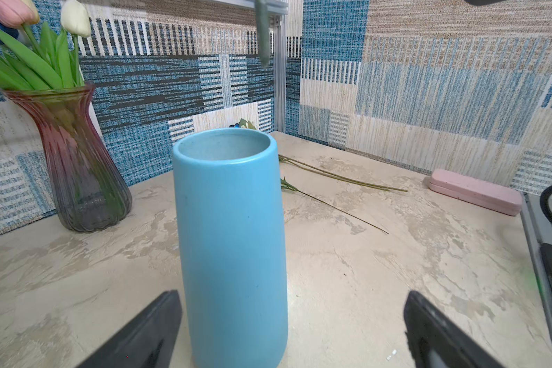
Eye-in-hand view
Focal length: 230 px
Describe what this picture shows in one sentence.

A tall blue vase stands between gripper fingers on a marbled beige surface, with tulips in a glass vase, loose flower stems and a pink case around it, and blue and beige woven-patterned walls behind.

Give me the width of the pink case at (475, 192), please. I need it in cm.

6.0

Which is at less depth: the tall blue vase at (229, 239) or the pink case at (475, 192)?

tall blue vase

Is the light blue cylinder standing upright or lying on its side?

The light blue cylinder is standing upright.

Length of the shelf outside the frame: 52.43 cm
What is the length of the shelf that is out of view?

The shelf is 52.43 cm long.

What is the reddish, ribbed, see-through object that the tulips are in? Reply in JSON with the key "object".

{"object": "glass vase"}

